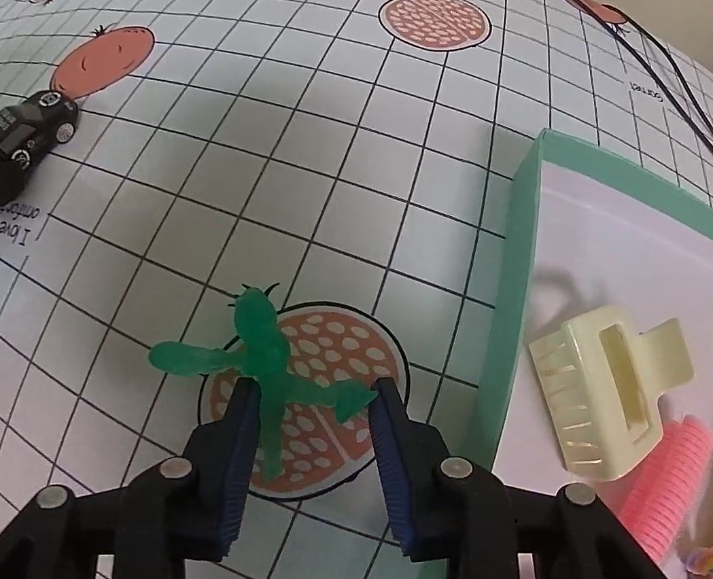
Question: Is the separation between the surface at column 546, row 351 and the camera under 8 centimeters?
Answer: Nope

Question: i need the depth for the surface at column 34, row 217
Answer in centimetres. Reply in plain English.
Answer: The depth is 15 centimeters.

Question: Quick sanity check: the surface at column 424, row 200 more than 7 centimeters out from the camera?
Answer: Yep

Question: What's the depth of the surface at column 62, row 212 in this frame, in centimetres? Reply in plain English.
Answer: It's 15 centimeters away.

